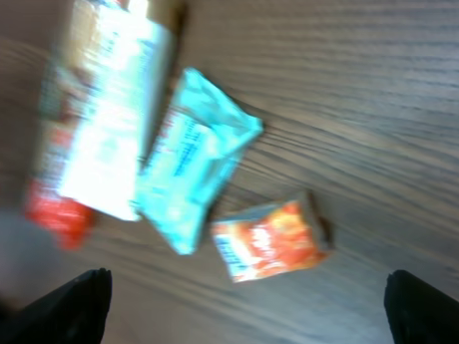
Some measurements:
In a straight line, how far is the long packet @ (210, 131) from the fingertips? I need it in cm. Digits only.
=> 16.2
